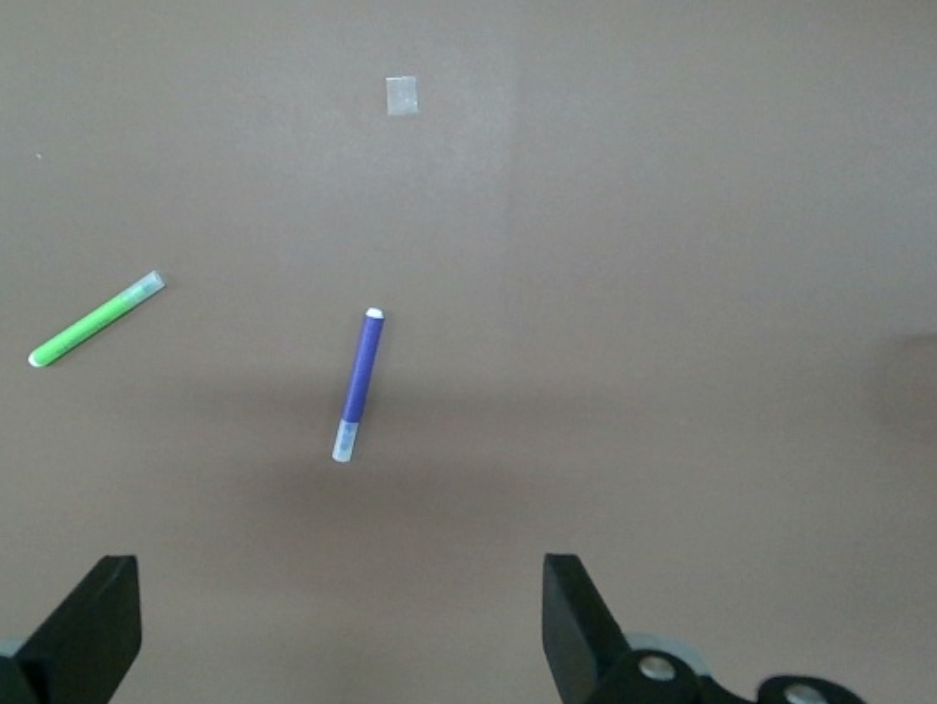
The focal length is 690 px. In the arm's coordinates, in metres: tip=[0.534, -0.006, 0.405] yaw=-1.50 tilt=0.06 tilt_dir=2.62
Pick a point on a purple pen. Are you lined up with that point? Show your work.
Purple pen: pixel (373, 317)
Spot straight below the gripper: (390, 318)
Offset right in the picture ~ -0.013 m
Offset up in the picture ~ 0.001 m
Picture right, in the arm's axes = (cos(yaw), sin(yaw)) = (cos(-1.50), sin(-1.50)) = (0.071, -0.997)
Picture up, in the arm's axes = (-sin(yaw), cos(yaw)) = (0.997, 0.071)
Move = offset right * picture right + offset up * picture up = -0.013 * (0.071, -0.997) + 0.001 * (0.997, 0.071) = (0.000, 0.013) m
Goal = tip + move = (0.534, -0.006) + (0.000, 0.013) = (0.534, 0.007) m
Length of the move = sqrt(0.000**2 + 0.013**2) = 0.013 m
Lined up (within 0.02 m)? 0.013 < 0.02, so yes
